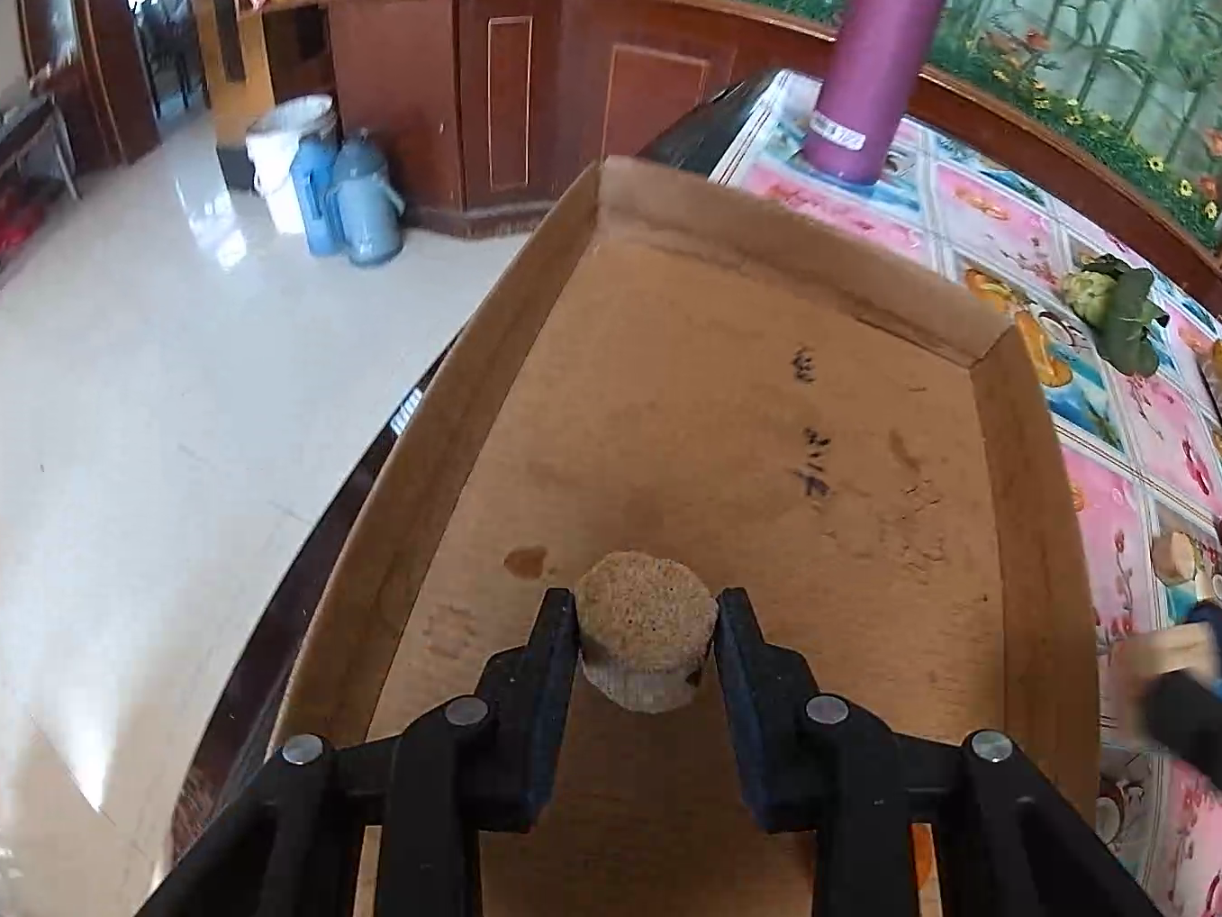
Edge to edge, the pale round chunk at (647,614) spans 27 mm.
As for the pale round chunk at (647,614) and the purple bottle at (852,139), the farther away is the purple bottle.
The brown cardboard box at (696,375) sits 194 mm from the camera.
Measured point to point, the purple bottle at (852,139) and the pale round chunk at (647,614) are 354 mm apart.
